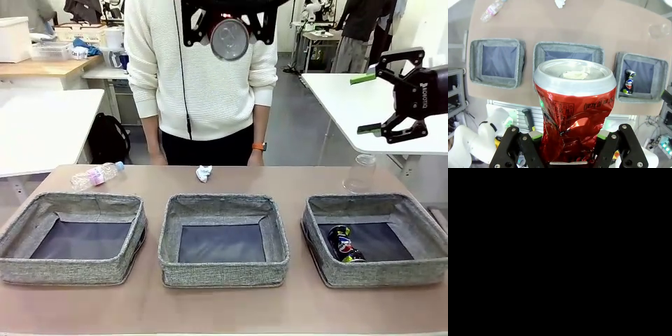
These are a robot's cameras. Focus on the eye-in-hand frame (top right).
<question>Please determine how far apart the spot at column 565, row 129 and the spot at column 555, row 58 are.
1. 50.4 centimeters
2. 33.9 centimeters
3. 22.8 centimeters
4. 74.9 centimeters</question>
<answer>1. 50.4 centimeters</answer>
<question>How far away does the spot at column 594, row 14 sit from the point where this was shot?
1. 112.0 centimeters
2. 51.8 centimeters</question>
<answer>2. 51.8 centimeters</answer>
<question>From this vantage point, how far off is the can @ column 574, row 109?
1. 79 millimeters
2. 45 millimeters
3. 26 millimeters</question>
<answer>1. 79 millimeters</answer>
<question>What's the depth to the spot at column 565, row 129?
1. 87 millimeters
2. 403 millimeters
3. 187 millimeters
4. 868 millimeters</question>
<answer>1. 87 millimeters</answer>
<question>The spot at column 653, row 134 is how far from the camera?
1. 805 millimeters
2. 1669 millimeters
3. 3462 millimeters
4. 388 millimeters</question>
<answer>2. 1669 millimeters</answer>
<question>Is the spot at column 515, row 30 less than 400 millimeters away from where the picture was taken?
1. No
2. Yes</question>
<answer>1. No</answer>
